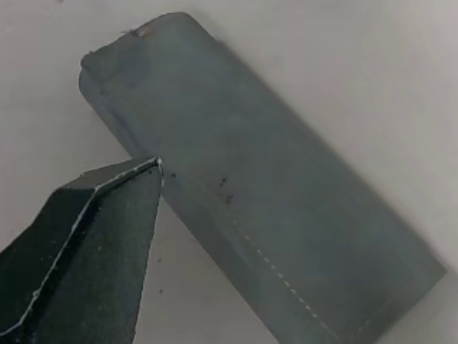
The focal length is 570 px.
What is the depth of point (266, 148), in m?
0.20
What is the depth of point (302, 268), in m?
0.18
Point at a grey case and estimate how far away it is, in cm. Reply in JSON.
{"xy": [317, 254], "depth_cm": 18.3}
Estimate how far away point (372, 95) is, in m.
0.24
